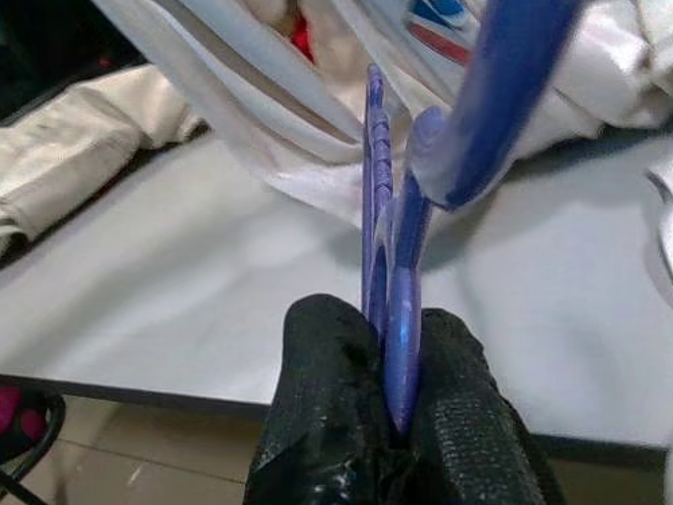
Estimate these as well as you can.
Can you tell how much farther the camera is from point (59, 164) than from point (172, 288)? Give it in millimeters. 228
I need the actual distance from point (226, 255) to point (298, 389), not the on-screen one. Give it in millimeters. 309
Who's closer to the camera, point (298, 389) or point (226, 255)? point (298, 389)
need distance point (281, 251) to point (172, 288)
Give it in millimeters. 87
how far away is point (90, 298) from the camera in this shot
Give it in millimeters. 426
